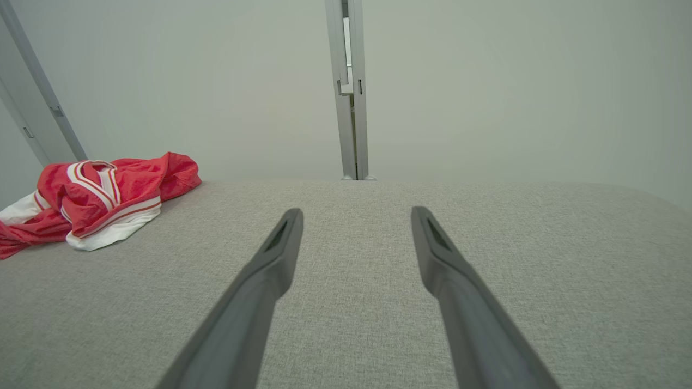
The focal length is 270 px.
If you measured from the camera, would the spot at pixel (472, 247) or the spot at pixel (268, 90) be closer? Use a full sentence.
Comparing the spot at pixel (472, 247) with the spot at pixel (268, 90), the nearer to the camera is the spot at pixel (472, 247).
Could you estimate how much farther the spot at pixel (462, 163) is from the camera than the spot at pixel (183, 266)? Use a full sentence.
The spot at pixel (462, 163) sits deeper in the scene than the spot at pixel (183, 266), by 41.9 centimeters.
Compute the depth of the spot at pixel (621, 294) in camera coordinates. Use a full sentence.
From the lens, the spot at pixel (621, 294) is about 22.7 centimeters away.
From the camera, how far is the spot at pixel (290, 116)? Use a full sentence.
From the look of it, the spot at pixel (290, 116) is 74.9 centimeters from the camera.
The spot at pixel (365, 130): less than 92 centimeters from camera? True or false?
true
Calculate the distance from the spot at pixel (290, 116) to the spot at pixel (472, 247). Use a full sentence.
The distance from the spot at pixel (290, 116) to the spot at pixel (472, 247) is 60.6 centimeters.
